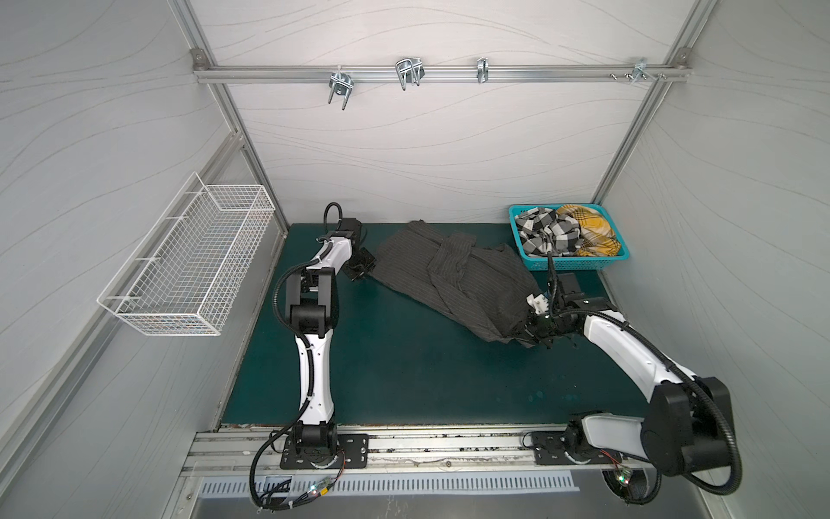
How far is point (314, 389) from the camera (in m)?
0.638
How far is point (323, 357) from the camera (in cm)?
64.5
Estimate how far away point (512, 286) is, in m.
1.054
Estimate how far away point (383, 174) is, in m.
1.096
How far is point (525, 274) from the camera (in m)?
1.062
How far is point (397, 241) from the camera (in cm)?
118.4
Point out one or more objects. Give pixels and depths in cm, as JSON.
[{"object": "black white checked shirt", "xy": [544, 232], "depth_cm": 111.7}]
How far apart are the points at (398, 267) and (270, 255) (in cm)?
50.0
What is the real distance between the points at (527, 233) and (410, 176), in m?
0.471
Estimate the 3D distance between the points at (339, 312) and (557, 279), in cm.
48.9
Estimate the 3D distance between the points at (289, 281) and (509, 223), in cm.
77.1
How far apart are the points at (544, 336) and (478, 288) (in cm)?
33.3
